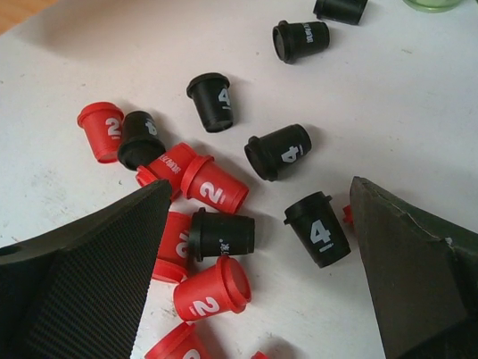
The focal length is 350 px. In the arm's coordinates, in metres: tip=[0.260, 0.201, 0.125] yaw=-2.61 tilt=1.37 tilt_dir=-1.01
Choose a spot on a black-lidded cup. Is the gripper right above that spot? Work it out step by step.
Black-lidded cup: pixel (312, 218)
Going straight down, the gripper lands at: (276, 247)
Gap right in the picture ≈ 0.027 m
Gap up in the picture ≈ 0.011 m
Picture right, in the arm's axes = (cos(yaw), sin(yaw)) = (cos(-2.61), sin(-2.61)) = (-0.862, -0.507)
Picture up, in the arm's axes = (-sin(yaw), cos(yaw)) = (0.507, -0.862)
Move = gap right × picture right + gap up × picture up = 0.027 × (-0.862, -0.507) + 0.011 × (0.507, -0.862) = (-0.018, -0.023) m
New position = tip + move = (0.260, 0.201) + (-0.018, -0.023) = (0.242, 0.178) m
Length of the move = √((-0.018)² + (-0.023)²) = 0.029 m
Lined up (within 0.02 m)? 0.029 ≥ 0.02, so no
